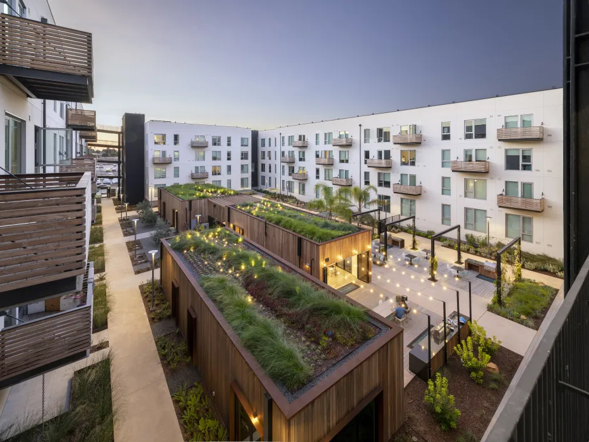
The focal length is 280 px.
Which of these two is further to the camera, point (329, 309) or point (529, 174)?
point (529, 174)

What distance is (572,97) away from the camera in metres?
3.55

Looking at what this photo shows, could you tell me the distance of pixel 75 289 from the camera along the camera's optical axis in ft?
15.5

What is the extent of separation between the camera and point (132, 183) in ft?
113

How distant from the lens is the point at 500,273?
1235cm

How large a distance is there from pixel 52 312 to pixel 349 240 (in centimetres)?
1168

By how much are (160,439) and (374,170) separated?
81.1 feet

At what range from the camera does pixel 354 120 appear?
91.8 feet

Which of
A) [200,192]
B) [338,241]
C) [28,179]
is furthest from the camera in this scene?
[200,192]

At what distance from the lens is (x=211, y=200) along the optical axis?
826 inches

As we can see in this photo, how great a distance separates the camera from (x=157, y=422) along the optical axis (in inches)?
251

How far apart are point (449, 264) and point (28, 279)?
17.2 m

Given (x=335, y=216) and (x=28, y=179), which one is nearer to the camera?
(x=28, y=179)

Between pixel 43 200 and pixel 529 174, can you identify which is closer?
pixel 43 200

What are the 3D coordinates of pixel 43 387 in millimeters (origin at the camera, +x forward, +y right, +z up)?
(6621, -5953, -3947)

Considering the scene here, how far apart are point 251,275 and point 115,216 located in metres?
25.2

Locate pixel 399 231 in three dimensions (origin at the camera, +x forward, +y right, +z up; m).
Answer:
(22.40, 8.33, -0.81)

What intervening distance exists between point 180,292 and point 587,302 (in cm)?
955

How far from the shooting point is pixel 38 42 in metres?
6.31

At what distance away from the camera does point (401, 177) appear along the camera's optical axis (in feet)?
79.6

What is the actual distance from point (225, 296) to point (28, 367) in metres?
4.40

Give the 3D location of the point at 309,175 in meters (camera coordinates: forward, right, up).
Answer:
(34.70, 1.87, 5.67)

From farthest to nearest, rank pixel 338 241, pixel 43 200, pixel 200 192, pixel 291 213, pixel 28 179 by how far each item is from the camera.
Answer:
pixel 200 192 > pixel 291 213 > pixel 338 241 > pixel 28 179 > pixel 43 200
